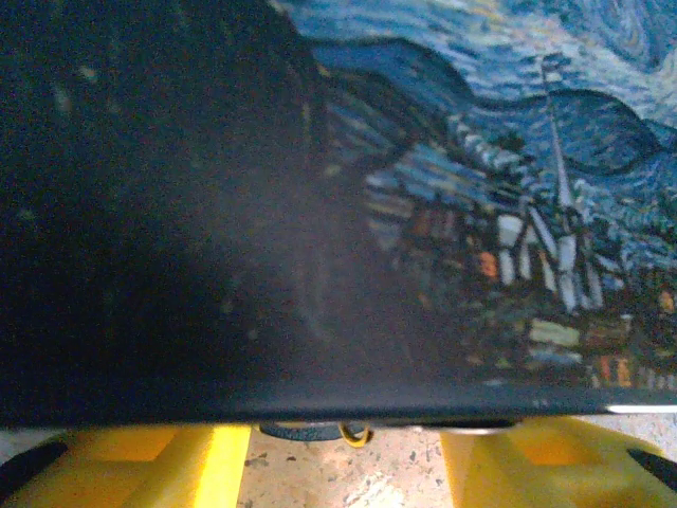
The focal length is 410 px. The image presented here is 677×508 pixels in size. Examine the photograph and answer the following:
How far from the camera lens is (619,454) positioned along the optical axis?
0.199 feet

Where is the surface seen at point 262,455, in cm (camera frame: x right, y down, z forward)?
(-1.8, 4.8, 9.8)

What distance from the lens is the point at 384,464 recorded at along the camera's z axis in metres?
0.112

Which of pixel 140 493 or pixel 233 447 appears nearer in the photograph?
pixel 140 493

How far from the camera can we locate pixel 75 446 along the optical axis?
0.208 ft

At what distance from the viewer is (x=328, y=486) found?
10.3 cm

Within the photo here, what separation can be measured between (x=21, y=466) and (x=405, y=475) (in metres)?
0.090

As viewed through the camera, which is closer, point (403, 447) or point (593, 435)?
point (593, 435)

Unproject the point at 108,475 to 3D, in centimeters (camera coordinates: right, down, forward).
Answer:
(-3.2, 3.1, 5.7)

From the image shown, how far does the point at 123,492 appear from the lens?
0.058 m

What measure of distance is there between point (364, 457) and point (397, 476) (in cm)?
1.2

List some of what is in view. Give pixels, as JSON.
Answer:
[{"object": "padlock", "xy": [305, 431]}]

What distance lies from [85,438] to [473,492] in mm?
66

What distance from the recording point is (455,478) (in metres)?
0.083

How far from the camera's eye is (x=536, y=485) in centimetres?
5.4

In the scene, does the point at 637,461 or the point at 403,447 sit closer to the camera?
the point at 637,461

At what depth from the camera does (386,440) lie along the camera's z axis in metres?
0.114
